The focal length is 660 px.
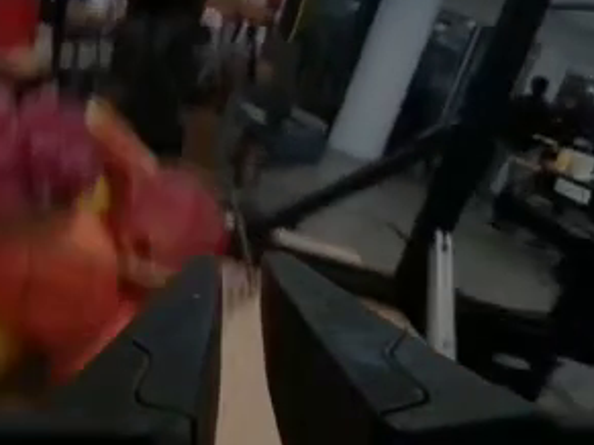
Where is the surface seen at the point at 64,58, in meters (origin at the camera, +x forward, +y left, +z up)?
(0.570, 0.211, 0.150)

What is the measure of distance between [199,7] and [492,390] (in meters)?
0.59

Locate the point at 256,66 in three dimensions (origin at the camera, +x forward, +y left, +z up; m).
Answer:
(0.634, 0.040, 0.151)

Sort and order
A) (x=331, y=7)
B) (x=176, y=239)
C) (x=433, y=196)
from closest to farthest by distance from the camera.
(x=176, y=239), (x=433, y=196), (x=331, y=7)

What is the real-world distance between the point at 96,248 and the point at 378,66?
213.20 inches

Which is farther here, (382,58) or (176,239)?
(382,58)

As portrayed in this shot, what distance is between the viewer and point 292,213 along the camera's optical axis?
0.80 meters

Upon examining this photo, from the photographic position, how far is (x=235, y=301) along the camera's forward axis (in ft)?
2.19

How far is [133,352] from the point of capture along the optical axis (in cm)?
7.0

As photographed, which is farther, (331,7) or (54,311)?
(331,7)

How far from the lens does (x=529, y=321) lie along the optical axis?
3.052 ft

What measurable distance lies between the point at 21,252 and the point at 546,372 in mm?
763

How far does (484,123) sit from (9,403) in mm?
606

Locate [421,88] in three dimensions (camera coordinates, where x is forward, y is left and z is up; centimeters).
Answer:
(567.8, -101.4, 112.2)

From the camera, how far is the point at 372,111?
5.62 metres

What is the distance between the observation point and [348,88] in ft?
18.19

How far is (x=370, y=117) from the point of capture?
562.3 centimetres

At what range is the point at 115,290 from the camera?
36.0 centimetres

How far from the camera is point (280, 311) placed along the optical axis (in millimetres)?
92

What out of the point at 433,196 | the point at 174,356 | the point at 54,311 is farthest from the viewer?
the point at 433,196

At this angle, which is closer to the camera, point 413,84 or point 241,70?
point 241,70

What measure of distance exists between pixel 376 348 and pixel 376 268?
0.86m
